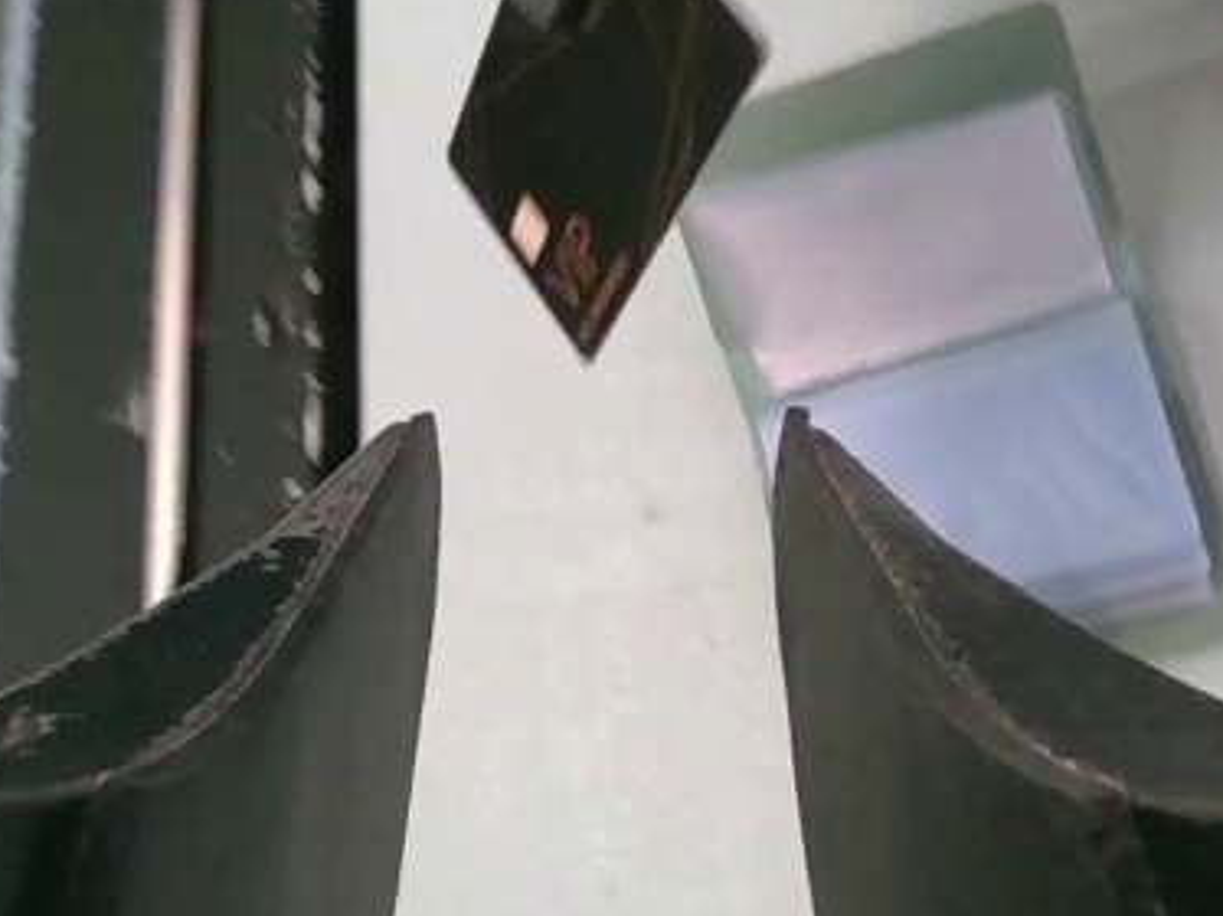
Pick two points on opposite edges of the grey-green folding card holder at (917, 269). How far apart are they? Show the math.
Actual size: about 10.1 cm
Opposite edges: (755, 450), (1154, 312)
Size in pixels = sqrt((1154 - 755)^2 + (450 - 312)^2) = 422 px
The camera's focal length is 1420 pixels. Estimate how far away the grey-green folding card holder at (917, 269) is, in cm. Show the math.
Depth = focal length * actual size / size in pixels = 1420 * 10.1 / 422 = 34.0 cm
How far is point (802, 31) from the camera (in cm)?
39.9
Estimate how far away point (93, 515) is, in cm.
43.3
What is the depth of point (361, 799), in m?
0.097
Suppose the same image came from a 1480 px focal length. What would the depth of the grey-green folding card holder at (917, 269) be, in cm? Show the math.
Depth = focal length * actual size / size in pixels = 1480 * 10.1 / 422 = 35.4 cm
